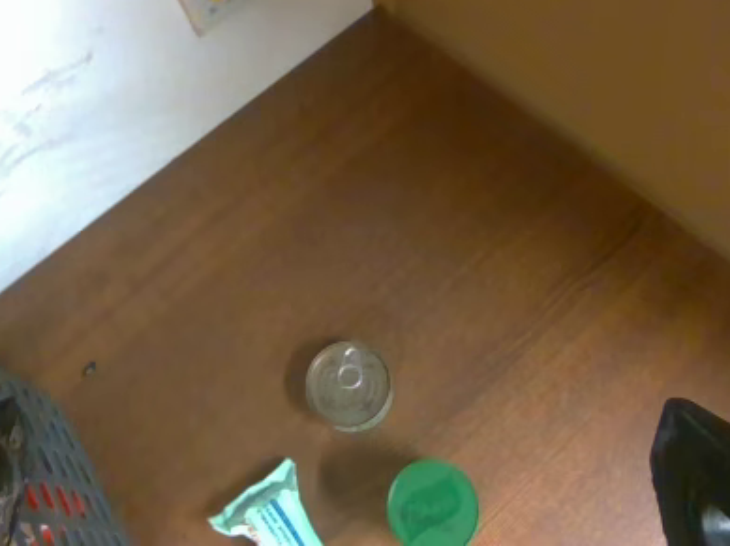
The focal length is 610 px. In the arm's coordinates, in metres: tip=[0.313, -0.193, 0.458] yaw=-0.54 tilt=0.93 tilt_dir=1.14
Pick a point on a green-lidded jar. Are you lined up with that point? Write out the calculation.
Green-lidded jar: pixel (432, 496)
Going straight down, the gripper lands at: (421, 511)
Offset right in the image ≈ 0.008 m
Offset up in the image ≈ 0.010 m
Image right, in the arm's axes = (cos(yaw), sin(yaw)) = (cos(-0.54), sin(-0.54)) = (0.858, -0.514)
Image up, in the arm's axes = (-sin(yaw), cos(yaw)) = (0.514, 0.858)
Move = offset right × image right + offset up × image up = 0.008 × (0.858, -0.514) + 0.010 × (0.514, 0.858) = (0.012, 0.004) m
Goal = tip + move = (0.313, -0.193) + (0.012, 0.004) = (0.325, -0.189) m
Length of the move = √(0.012² + 0.004²) = 0.013 m
Lined up (within 0.02 m)? 0.013 < 0.02, so yes
